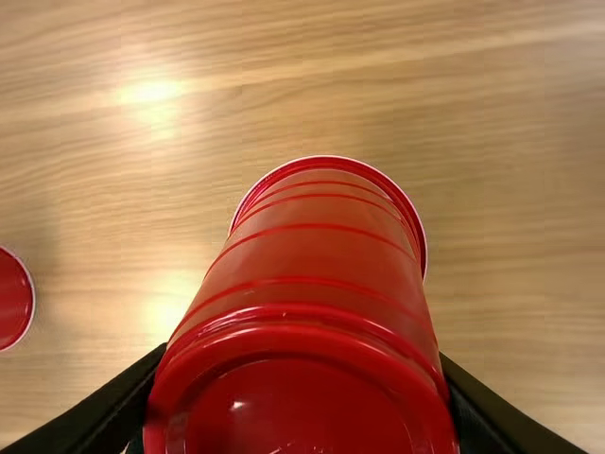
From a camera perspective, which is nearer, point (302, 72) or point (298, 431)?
point (298, 431)

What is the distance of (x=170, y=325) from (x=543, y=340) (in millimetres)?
282

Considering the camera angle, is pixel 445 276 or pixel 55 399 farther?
pixel 55 399

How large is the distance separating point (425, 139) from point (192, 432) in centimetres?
25.0

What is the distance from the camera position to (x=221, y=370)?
0.070m

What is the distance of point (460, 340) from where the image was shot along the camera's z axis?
27.0 cm

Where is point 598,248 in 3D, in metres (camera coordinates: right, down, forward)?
(0.214, 0.014, 0.257)

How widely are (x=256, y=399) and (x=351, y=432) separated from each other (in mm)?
20

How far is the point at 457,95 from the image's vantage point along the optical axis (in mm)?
266

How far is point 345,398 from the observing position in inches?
2.75

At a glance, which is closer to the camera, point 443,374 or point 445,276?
point 443,374

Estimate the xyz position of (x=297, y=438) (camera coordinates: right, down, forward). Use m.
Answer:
(0.000, 0.043, 0.074)

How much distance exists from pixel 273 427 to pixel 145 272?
25.3 cm

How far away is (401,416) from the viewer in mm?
70

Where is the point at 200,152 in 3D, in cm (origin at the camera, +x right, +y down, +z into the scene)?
(-7.6, -6.0, 29.0)

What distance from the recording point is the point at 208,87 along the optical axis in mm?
288

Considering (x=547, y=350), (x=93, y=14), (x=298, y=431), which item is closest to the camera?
(x=298, y=431)

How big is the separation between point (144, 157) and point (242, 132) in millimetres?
84

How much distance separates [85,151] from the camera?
30.2cm

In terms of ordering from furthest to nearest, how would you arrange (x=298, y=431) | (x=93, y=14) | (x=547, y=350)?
1. (x=93, y=14)
2. (x=547, y=350)
3. (x=298, y=431)

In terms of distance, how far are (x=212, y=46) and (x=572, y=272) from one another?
31.8 centimetres

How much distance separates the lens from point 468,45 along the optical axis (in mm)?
265

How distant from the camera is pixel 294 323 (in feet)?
0.219
